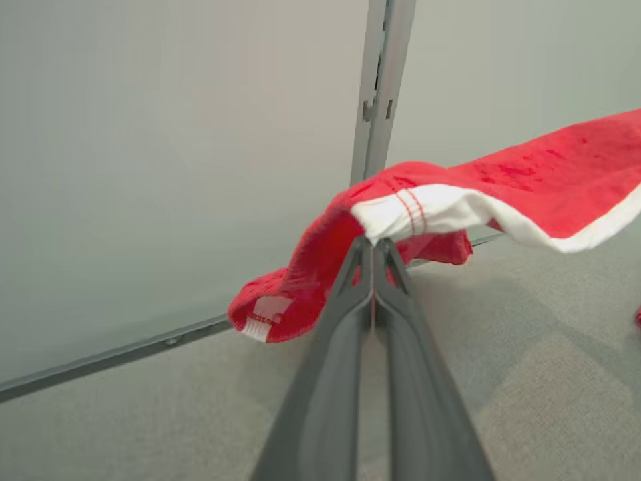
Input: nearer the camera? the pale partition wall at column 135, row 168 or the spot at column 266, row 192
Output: the pale partition wall at column 135, row 168
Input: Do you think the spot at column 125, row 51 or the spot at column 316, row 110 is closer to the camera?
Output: the spot at column 125, row 51
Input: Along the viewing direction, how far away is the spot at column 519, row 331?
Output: 13.1 inches
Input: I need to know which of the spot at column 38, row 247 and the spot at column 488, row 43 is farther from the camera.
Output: the spot at column 488, row 43
